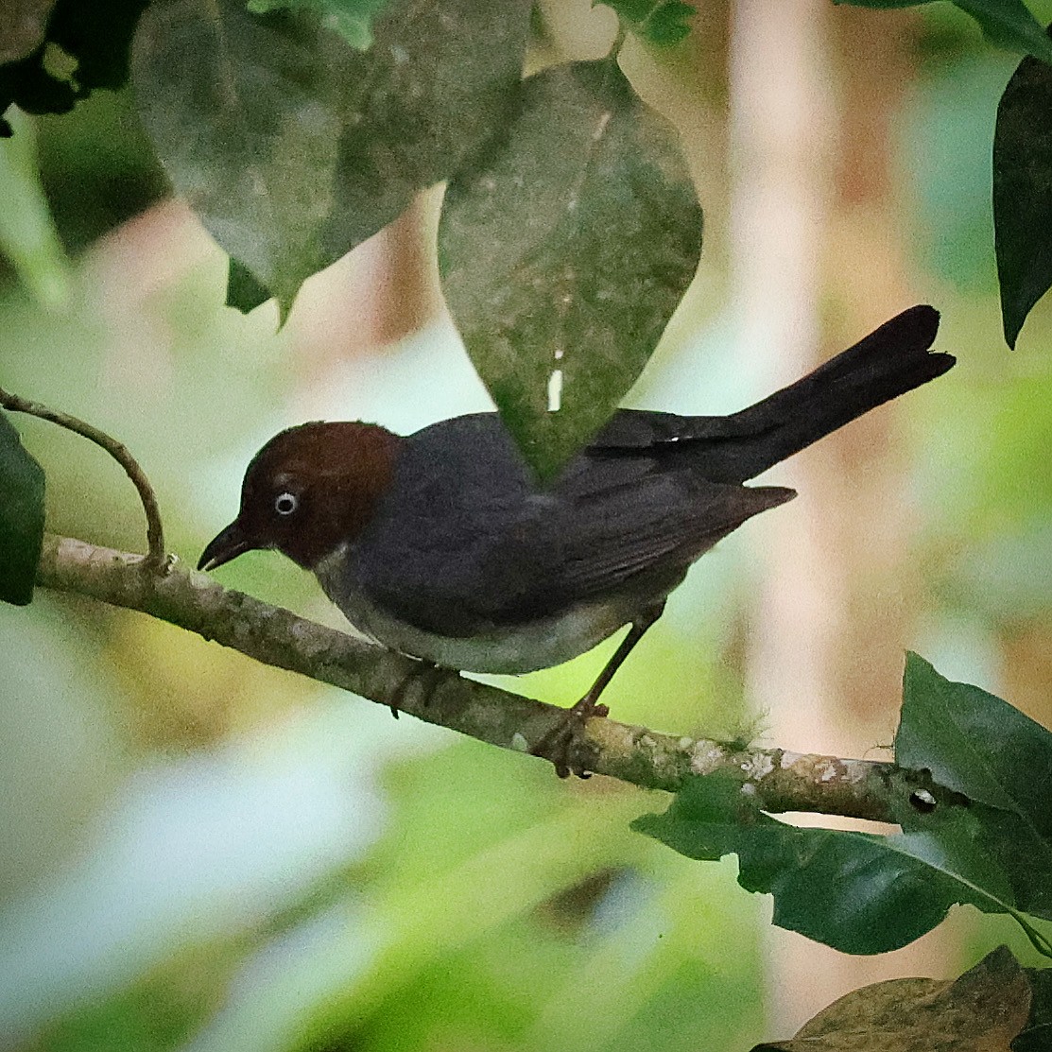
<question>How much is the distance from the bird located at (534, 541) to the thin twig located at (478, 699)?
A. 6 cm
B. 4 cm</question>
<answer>B.</answer>
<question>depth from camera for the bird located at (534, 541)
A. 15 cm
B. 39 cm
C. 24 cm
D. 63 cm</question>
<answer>B.</answer>
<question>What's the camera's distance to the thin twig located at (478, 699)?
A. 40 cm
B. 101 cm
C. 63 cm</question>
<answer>A.</answer>
